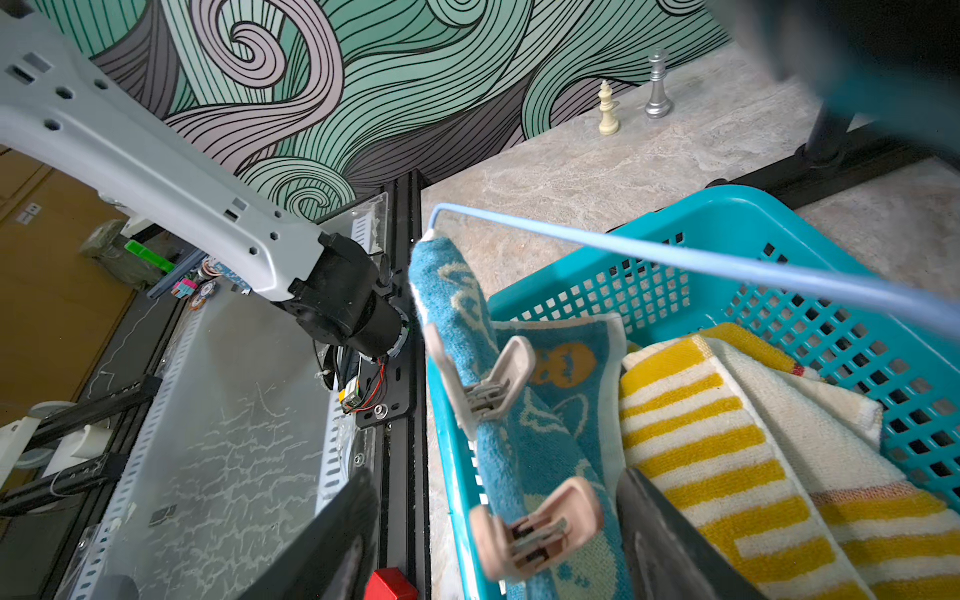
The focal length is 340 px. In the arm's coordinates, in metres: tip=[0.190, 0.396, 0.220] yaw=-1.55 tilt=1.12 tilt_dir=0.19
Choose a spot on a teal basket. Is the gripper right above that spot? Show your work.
Teal basket: at (878, 357)
Going straight down, the gripper lands at: (581, 533)
Gap right in the image ≈ 0.178 m
Gap up in the image ≈ 0.068 m
Image right, in the arm's axes = (cos(yaw), sin(yaw)) = (cos(-1.55), sin(-1.55)) = (0.021, -1.000)
Image up, in the arm's axes = (-sin(yaw), cos(yaw)) = (1.000, 0.021)
Move = gap right × image right + gap up × image up = 0.178 × (0.021, -1.000) + 0.068 × (1.000, 0.021) = (0.072, -0.177) m
New position = tip + move = (0.190, 0.396) + (0.072, -0.177) = (0.262, 0.219) m
Distance to move = √(0.072² + (-0.177)²) = 0.191 m
Lined up (within 0.02 m)? 0.191 ≥ 0.02, so no
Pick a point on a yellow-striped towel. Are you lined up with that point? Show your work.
Yellow-striped towel: at (815, 517)
Going straight down, the gripper lands at: (581, 533)
Gap right in the image ≈ 0.117 m
Gap up in the image ≈ 0.000 m
Image right, in the arm's axes = (cos(yaw), sin(yaw)) = (cos(-1.55), sin(-1.55)) = (0.021, -1.000)
Image up, in the arm's axes = (-sin(yaw), cos(yaw)) = (1.000, 0.021)
Move = gap right × image right + gap up × image up = 0.117 × (0.021, -1.000) + 0.000 × (1.000, 0.021) = (0.002, -0.117) m
New position = tip + move = (0.190, 0.396) + (0.002, -0.117) = (0.192, 0.279) m
Distance to move = √(0.002² + (-0.117)²) = 0.117 m
Lined up (within 0.02 m)? 0.117 ≥ 0.02, so no
